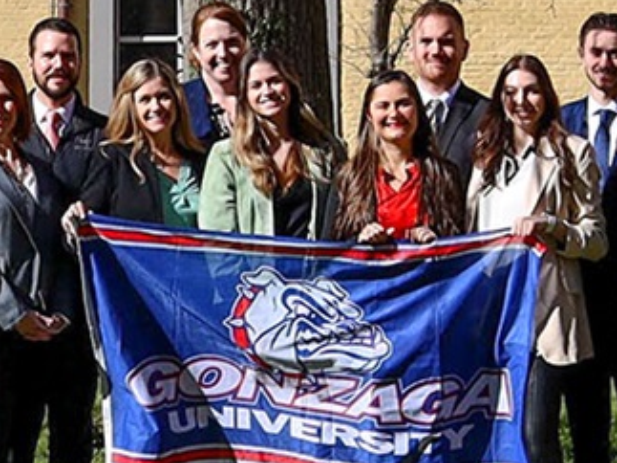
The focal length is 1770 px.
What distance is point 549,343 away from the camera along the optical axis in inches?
272

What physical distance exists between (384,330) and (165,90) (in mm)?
1378

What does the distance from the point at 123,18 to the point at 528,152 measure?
53.3 ft

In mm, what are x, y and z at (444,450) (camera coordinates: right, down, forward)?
(553, 892, 7168)

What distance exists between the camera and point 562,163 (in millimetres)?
6916

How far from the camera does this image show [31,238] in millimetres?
7279

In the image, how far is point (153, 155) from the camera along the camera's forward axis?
7.58m

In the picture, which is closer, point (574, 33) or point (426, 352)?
point (426, 352)

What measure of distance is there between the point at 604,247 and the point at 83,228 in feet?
6.95

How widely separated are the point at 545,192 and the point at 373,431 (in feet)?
3.99

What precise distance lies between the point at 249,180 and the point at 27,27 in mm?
15623

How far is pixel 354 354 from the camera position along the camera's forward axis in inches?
285

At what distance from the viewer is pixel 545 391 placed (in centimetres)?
698

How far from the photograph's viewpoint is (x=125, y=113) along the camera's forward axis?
7.54 m

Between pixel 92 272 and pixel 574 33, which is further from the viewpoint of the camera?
pixel 574 33

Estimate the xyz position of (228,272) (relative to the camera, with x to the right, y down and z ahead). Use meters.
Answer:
(-0.33, 0.17, 7.30)

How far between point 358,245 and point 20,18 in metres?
16.0

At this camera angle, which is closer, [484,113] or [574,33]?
[484,113]

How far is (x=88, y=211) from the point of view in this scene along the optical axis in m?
7.42

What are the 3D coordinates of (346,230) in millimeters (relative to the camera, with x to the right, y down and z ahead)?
(155, -4, 7176)

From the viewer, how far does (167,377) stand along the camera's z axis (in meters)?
7.36
